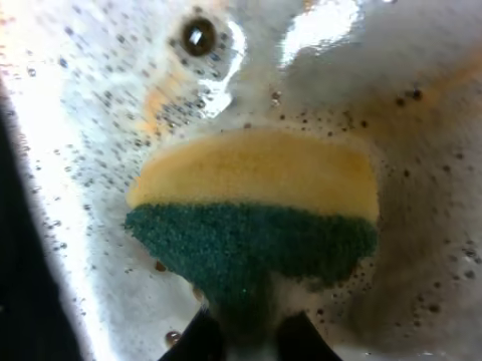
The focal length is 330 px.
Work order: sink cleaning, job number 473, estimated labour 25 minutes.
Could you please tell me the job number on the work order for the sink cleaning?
The job number is 473.
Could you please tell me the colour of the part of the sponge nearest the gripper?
Dark green
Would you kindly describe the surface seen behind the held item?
It is a shiny, silvery surface covered with dark specks and brownish stains.
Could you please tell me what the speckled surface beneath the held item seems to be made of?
Shiny metal, it seems
how far should the hand go to the side and up or down to be in front of the yellow-green sponge seen at (253, 210)
Right: 0.1 centimeters, up: 3.5 centimeters.
